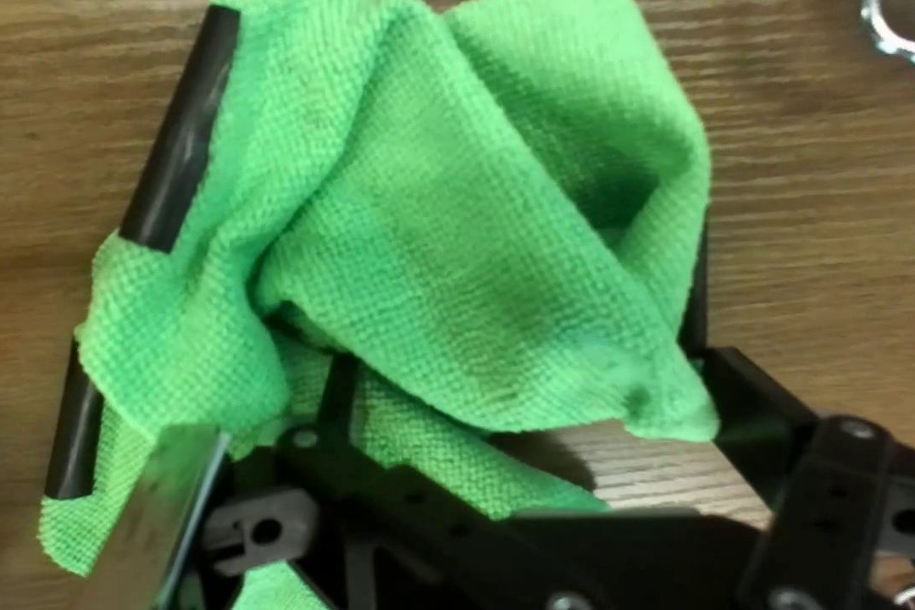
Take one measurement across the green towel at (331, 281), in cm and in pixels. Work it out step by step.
Physical span ~ 12.5 cm
Edges: (93, 288), (690, 272)
Apparent span = sqrt((690 - 93)**2 + (288 - 272)**2) = 597 px
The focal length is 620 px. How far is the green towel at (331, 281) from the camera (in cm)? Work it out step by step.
Distance from the camera = focal length * physical span / apparent span = 620 * 12.5 / 597 = 13.0 cm
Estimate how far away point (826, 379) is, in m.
0.180
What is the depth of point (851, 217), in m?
0.164
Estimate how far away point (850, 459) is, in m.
0.108
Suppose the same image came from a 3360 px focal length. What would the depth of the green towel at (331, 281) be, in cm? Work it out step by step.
Distance from the camera = focal length * physical span / apparent span = 3360 * 12.5 / 597 = 70.4 cm
